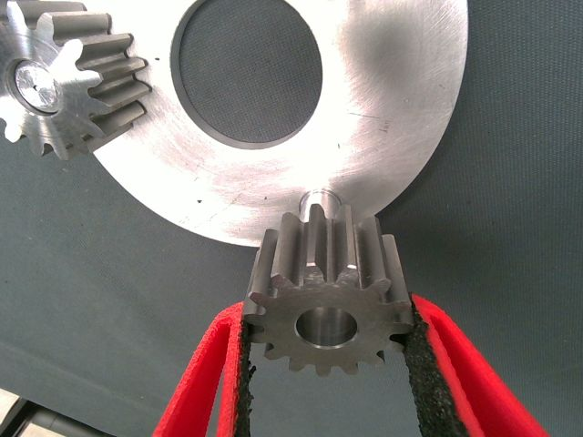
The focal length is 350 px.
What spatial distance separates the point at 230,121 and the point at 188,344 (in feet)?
0.437

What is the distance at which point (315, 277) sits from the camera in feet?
0.251

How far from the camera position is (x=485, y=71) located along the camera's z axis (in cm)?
11.4

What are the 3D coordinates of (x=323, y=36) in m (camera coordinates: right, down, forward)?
(0.010, -0.059, 0.110)

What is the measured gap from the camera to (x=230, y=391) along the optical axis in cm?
6.6

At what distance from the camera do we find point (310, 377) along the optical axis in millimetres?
207

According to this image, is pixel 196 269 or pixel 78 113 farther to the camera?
pixel 196 269

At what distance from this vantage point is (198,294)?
182 millimetres

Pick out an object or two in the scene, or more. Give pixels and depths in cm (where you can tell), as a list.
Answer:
- toothed steel gear (325, 305): 8.1 cm
- bare pin (319, 197)

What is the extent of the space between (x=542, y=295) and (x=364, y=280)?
12.8cm

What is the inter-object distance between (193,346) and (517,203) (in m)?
0.178

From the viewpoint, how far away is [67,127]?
0.340ft

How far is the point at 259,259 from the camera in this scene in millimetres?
88

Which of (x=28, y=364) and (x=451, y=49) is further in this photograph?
(x=28, y=364)

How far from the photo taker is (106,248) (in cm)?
17.4

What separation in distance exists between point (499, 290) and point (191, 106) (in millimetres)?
156

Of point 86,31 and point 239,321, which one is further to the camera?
point 86,31

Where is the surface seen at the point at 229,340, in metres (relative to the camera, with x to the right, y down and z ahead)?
(-0.014, 0.026, 0.077)
